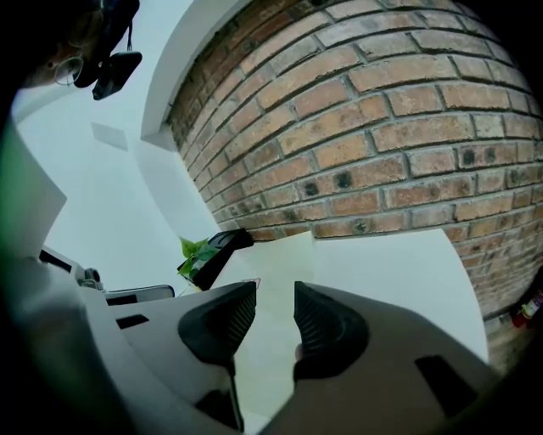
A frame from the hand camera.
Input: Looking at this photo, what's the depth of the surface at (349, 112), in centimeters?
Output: I'd say 18.4 cm.
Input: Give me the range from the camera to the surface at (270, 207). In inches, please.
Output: Roughly 15.9 in from the viewpoint.
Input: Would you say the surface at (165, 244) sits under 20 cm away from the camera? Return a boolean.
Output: false
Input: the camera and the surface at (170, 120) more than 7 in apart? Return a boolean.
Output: true
